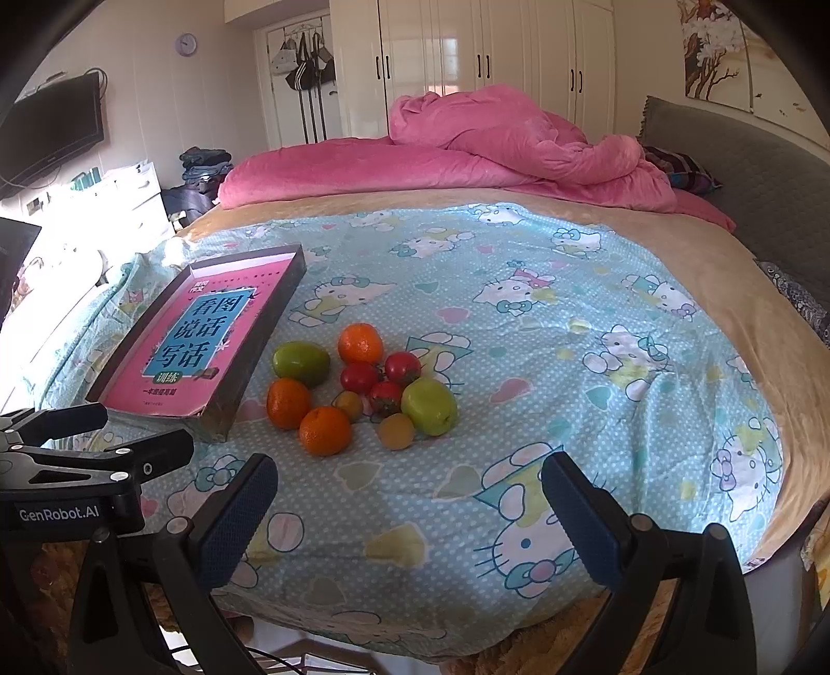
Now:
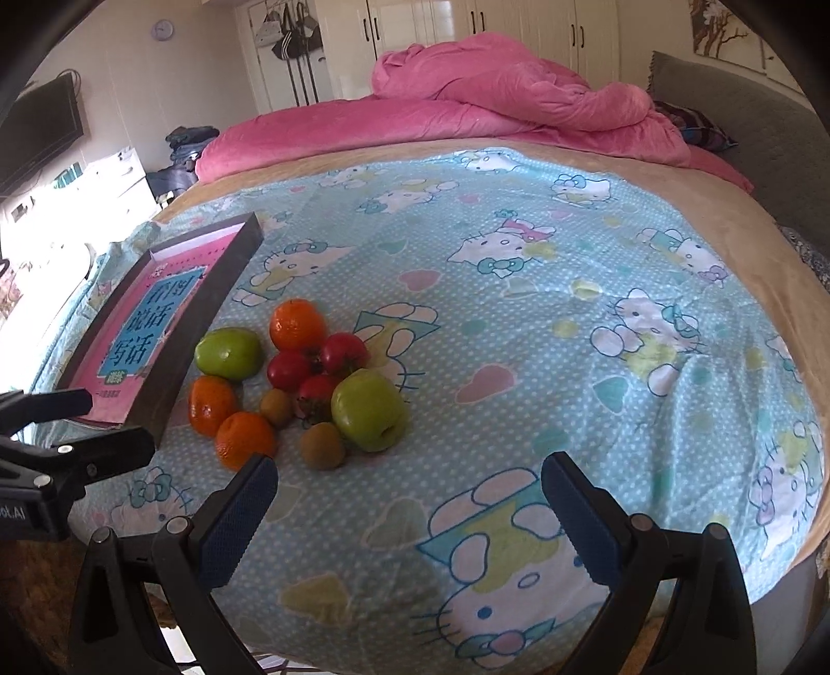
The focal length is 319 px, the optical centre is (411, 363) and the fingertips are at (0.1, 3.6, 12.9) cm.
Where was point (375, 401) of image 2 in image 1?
[439, 398]
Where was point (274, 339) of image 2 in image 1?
[343, 354]
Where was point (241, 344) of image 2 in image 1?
[315, 355]
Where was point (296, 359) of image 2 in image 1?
[367, 369]
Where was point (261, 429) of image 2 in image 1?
[342, 420]
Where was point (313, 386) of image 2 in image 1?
[381, 389]
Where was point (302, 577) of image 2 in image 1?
[386, 529]
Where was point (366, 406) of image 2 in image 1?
[433, 403]
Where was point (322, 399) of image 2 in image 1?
[391, 399]
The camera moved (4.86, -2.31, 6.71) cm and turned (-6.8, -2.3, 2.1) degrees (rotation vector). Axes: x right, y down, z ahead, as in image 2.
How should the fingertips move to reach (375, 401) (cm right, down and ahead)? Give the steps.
Match in image 1: (439, 398)
Lens distortion: small
With the camera's turn undone = (439, 398) rotated by (6.8, 2.3, -2.1) degrees = (452, 359)
Parallax in x = 452 - 375 = 77 px
Pixels from centre = 452 - 411 = 41 px
Depth = (focal length * move right - pixels from centre * move ahead) / parallax = (319 * 4.86 - 41 * 6.71) / 77 = (1550.34 - 275.11) / 77 = 1275.23 / 77 = 16.6 cm
Right of the camera = (x - centre x) * depth / focal length = (375 - 411) * 16.6 / 319 = -1.9 cm
Down from the camera = (y - centre y) * depth / focal length = (401 - 363) * 16.6 / 319 = 2.0 cm
From the fingertips = (right, down, depth) - fingertips = (-1.9, 2.0, 16.6) - (0.1, 3.6, 12.9) = (-2.0, -1.6, 3.7) cm
Between the fingers? no
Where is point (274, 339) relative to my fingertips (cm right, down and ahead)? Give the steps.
Match in image 1: (343, 354)
Lens distortion: too large to triangulate
Depth by eye ~ 21.6 cm
Right of the camera ~ -10.0 cm
Down from the camera ~ -1.7 cm
From the fingertips = (right, down, depth) - fingertips = (-10.0, -1.7, 21.6) - (0.1, 3.6, 12.9) = (-10.1, -5.3, 8.7) cm
Between the fingers? no
